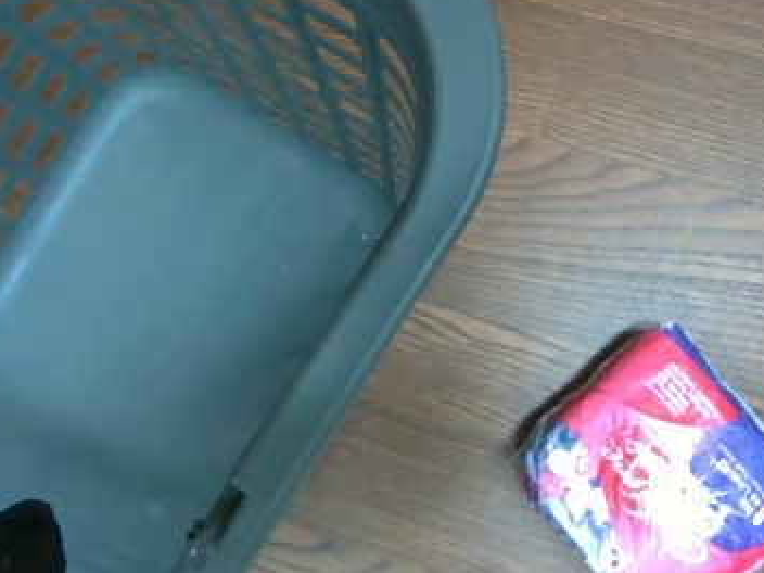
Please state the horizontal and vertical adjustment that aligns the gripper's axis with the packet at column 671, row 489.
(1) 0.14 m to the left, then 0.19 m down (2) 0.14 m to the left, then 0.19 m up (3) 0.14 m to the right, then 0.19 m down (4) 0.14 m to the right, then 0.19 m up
(3)

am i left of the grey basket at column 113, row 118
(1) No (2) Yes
(1)

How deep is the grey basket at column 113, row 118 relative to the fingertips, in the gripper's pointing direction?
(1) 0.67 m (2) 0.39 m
(2)

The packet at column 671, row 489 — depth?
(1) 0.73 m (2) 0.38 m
(2)

